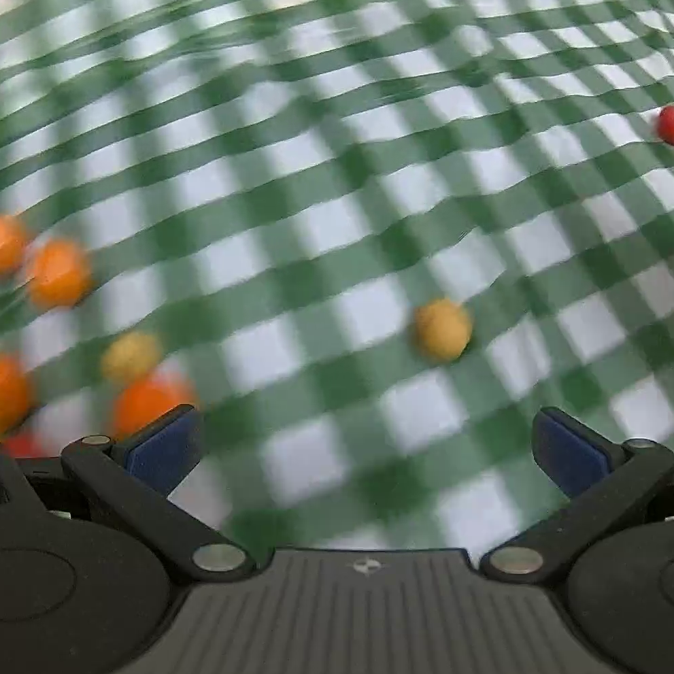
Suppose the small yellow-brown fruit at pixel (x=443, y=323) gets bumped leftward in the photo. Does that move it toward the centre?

yes

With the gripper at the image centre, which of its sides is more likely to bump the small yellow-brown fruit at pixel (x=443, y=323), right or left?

right

